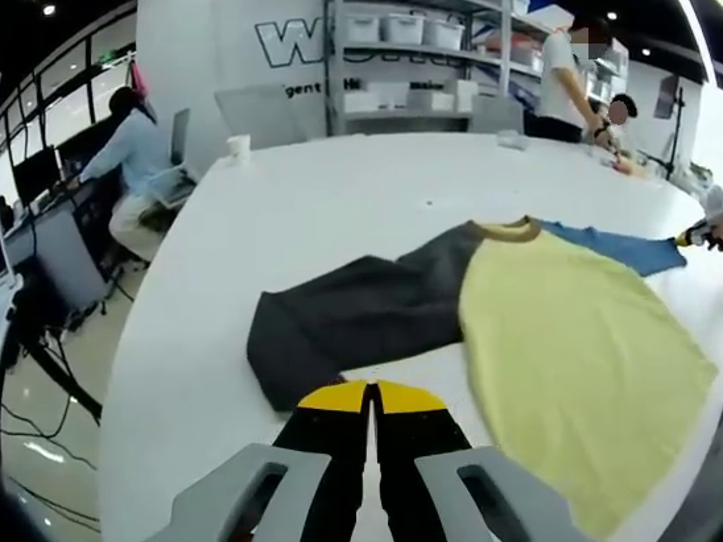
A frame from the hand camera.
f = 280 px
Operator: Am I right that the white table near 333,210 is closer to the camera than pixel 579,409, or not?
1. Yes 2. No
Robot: 2. No
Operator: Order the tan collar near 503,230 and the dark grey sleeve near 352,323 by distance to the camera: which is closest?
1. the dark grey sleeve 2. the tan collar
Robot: 1. the dark grey sleeve
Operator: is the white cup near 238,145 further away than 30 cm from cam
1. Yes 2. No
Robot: 1. Yes
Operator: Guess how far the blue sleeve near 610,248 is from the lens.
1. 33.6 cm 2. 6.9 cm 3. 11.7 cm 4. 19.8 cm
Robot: 1. 33.6 cm
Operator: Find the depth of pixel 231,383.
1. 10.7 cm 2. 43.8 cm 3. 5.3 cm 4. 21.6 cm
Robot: 4. 21.6 cm
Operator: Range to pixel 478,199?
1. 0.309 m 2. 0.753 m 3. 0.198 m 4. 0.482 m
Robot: 4. 0.482 m
